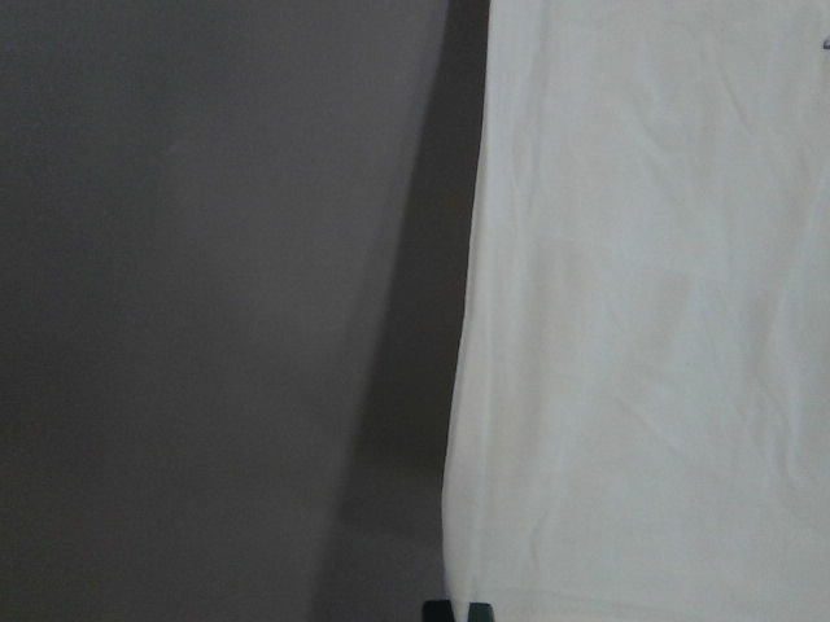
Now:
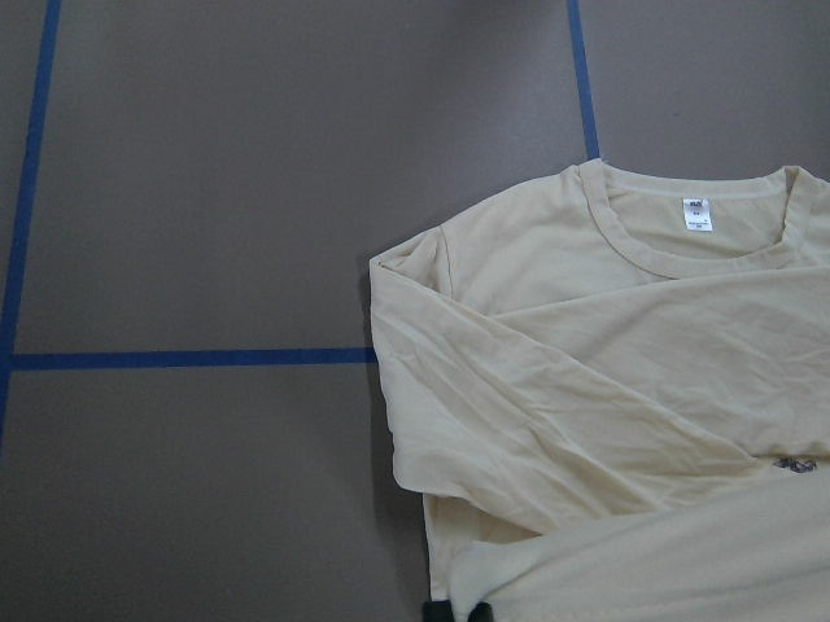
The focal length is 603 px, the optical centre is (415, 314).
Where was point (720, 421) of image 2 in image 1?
out of view
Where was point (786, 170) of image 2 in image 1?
out of view
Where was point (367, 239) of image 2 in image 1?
out of view
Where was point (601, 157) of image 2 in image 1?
out of view
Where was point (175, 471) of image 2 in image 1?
out of view
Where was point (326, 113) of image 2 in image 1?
out of view
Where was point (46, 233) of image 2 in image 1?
out of view
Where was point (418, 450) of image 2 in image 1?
out of view
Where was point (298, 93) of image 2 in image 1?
out of view
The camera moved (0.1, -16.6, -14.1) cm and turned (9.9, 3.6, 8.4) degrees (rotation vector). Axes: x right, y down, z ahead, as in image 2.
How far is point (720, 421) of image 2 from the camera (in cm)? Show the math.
Same point in image 1: out of view, so can't triangulate
Depth ≈ 40.5 cm
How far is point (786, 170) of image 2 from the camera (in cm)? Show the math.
Same point in image 1: out of view, so can't triangulate
Depth ≈ 46.8 cm
